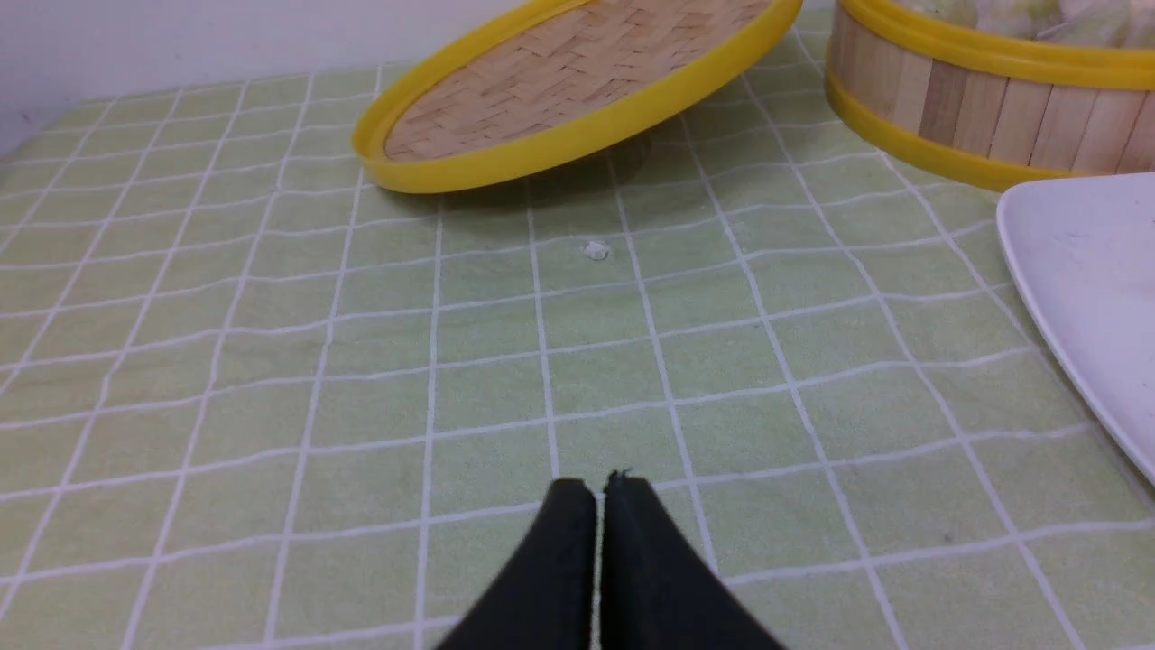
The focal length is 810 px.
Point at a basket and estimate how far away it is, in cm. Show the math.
Location: (1004, 111)
Opposite edges: (976, 184), (1005, 37)
Size in pixels = sqrt((1005 - 976)**2 + (184 - 37)**2) = 150 px
Real size ~ 6.9 cm
Distance from the camera = focal length * real size / size in pixels = 810 * 6.9 / 150 = 37.3 cm
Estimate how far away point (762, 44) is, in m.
0.367
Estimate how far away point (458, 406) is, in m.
0.319
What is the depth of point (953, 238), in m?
0.373
